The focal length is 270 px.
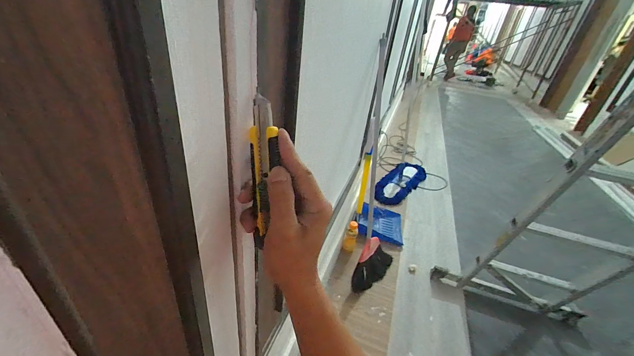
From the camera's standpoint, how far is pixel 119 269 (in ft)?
0.58

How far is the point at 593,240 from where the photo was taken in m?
0.88

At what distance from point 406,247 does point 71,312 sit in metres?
1.59

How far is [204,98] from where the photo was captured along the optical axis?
0.675 ft

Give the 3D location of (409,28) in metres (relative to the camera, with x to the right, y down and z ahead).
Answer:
(0.676, -1.093, 1.990)

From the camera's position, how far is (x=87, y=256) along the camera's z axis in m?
0.15

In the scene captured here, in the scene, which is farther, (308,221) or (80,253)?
(308,221)

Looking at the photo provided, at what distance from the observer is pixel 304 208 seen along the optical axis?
0.907 feet

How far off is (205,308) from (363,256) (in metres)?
1.07

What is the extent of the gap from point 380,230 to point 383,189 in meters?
0.53

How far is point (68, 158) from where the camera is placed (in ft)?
0.43

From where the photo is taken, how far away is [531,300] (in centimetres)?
121.7

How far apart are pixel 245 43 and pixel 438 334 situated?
4.292ft

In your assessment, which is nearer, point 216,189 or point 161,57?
point 161,57

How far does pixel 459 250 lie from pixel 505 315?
1.200ft

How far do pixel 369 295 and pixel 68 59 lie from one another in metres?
1.35

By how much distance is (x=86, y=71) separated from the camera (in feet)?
0.42

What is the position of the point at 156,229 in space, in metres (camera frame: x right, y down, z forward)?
(-0.117, 0.038, 0.199)

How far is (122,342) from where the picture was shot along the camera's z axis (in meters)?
0.20

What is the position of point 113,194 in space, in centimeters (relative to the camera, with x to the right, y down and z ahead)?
(-12.0, 1.0, 16.0)

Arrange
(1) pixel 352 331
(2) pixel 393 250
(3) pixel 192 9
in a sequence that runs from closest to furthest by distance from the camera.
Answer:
1. (3) pixel 192 9
2. (1) pixel 352 331
3. (2) pixel 393 250

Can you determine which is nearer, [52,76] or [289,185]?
[52,76]

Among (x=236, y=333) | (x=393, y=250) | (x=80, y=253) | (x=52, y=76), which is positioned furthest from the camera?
(x=393, y=250)
